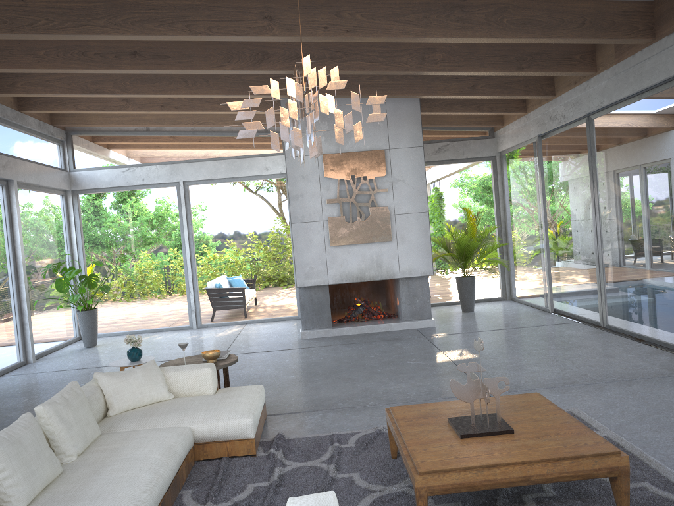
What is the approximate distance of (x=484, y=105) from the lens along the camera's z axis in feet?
29.9

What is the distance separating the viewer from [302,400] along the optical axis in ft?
17.7

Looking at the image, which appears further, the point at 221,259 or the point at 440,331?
the point at 221,259

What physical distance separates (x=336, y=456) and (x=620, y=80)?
17.0 ft

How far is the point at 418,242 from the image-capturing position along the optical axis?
8648 mm

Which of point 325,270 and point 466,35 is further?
point 325,270

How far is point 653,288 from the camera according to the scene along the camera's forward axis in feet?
21.0

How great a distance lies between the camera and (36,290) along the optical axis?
9105 millimetres

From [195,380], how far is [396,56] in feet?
14.0

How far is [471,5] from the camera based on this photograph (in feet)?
18.4

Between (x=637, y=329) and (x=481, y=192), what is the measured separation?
4.59 meters

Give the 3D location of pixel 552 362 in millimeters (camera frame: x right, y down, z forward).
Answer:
(2233, 1128, 6046)

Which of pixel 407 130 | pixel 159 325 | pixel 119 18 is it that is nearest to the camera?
pixel 119 18

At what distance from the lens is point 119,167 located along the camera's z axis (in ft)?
34.4

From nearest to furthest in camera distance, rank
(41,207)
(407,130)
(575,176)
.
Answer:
(575,176)
(407,130)
(41,207)

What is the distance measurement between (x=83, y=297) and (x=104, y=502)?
280 inches

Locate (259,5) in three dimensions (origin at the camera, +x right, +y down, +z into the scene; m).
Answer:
(-0.74, -2.34, 5.53)

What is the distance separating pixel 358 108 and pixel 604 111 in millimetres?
5195

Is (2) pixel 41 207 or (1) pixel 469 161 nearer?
(2) pixel 41 207

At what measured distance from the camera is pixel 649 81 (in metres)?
5.90

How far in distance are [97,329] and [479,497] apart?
793 centimetres

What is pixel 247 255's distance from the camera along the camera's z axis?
10688 millimetres

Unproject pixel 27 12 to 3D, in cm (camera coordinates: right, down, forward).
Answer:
(-289, -224, 544)
